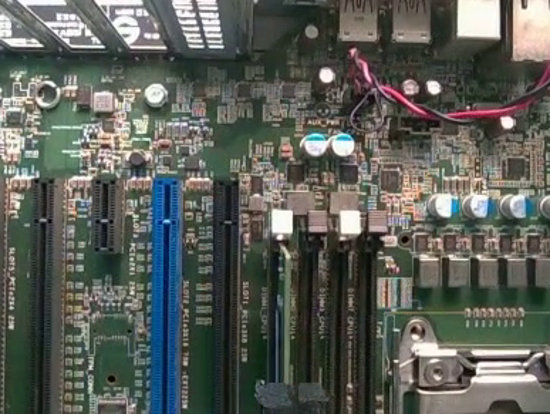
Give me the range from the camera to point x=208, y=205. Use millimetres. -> 198 mm.
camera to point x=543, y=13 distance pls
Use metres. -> 0.173 m.
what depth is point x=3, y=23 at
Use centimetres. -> 17.1 cm.
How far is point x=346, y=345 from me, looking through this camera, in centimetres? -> 19.8 cm.
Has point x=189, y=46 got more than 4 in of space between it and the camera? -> Yes.
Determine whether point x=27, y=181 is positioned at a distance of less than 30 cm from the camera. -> Yes.
